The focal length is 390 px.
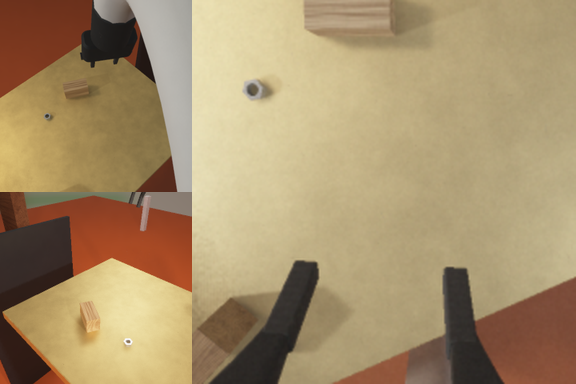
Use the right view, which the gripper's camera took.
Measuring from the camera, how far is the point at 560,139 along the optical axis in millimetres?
378

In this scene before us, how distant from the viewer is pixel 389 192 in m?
0.417

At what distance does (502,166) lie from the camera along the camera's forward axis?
1.290 feet

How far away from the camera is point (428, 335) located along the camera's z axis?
44.8cm

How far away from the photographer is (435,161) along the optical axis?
1.320ft
